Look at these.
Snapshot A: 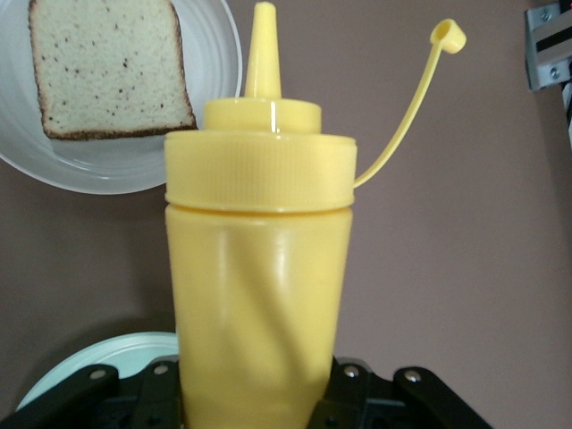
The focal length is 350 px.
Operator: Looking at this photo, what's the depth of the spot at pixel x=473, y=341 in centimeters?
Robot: I'd say 37.2cm.
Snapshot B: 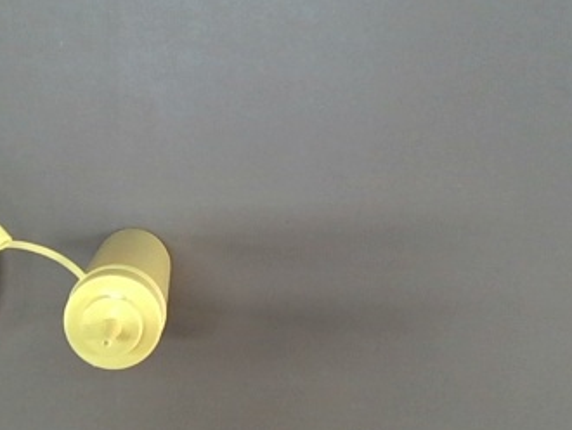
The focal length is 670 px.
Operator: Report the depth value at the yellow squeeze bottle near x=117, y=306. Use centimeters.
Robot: I'd say 39.3cm.
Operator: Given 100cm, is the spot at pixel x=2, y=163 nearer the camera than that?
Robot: yes
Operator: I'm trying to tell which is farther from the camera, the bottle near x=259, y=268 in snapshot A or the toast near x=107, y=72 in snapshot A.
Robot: The toast sits farther back.
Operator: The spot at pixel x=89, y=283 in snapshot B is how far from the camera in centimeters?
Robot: Around 39.9cm.
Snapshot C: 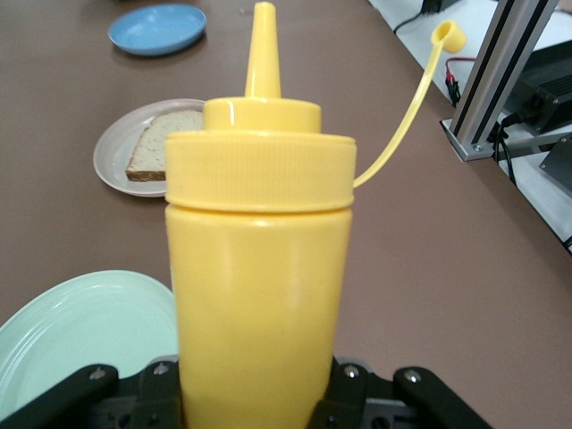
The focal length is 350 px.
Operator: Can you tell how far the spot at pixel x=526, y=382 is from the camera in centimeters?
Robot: I'd say 29.7cm.
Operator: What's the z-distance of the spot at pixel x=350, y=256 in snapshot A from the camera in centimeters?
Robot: Looks like 33.1cm.
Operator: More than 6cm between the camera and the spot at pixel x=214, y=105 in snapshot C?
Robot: yes
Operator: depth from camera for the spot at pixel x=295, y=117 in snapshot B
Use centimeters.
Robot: Maybe 55.8cm.
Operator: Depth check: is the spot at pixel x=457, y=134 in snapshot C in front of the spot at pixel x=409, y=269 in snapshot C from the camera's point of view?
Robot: no
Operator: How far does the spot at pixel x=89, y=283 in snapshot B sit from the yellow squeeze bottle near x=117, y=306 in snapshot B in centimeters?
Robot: Looks like 2.4cm.
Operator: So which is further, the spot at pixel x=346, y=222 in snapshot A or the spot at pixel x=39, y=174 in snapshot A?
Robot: The spot at pixel x=39, y=174 in snapshot A.
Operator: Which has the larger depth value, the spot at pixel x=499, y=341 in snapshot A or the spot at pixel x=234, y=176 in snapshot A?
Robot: The farther one is the spot at pixel x=499, y=341 in snapshot A.
